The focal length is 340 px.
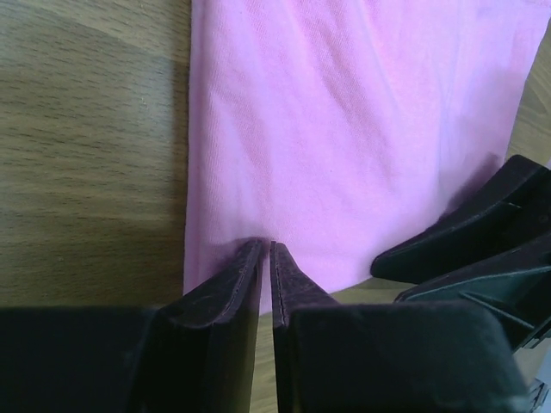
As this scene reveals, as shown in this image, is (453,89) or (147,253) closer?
(147,253)

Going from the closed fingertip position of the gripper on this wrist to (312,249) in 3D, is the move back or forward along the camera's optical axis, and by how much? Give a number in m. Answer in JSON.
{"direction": "forward", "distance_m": 0.026}

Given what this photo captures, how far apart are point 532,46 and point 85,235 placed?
0.290 m

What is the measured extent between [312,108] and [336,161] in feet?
0.101

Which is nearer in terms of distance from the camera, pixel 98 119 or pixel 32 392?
pixel 32 392

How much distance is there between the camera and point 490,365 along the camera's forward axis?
0.030 m

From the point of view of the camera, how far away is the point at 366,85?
0.159 meters

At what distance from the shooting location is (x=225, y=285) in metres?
0.094

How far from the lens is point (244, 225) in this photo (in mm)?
146

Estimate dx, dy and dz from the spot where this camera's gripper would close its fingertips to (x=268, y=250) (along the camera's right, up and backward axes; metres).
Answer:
(0.001, -0.002, -0.009)

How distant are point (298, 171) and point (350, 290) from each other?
0.095 m

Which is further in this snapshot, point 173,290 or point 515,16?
point 515,16

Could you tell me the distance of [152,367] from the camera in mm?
42

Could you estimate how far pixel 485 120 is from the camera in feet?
0.742

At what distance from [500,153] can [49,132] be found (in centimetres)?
27.1

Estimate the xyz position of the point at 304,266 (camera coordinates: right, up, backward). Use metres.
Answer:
(0.014, -0.029, -0.177)

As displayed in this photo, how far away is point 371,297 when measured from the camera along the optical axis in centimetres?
22.8

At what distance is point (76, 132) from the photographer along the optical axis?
103 mm

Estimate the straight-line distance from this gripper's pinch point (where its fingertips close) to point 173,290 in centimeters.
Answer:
4.2

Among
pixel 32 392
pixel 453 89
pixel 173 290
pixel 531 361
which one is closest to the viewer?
pixel 32 392

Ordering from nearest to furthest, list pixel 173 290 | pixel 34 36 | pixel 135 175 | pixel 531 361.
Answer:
pixel 34 36, pixel 135 175, pixel 173 290, pixel 531 361

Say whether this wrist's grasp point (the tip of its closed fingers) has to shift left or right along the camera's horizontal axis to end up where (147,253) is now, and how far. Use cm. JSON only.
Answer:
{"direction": "left", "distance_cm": 4.4}

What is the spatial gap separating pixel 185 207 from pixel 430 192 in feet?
0.519

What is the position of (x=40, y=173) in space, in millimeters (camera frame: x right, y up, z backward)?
(-72, 11, -101)

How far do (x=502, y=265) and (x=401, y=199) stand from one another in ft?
0.207

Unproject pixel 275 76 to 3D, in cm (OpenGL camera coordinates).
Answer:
(-0.1, 5.4, -13.5)

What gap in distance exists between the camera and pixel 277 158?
148 mm
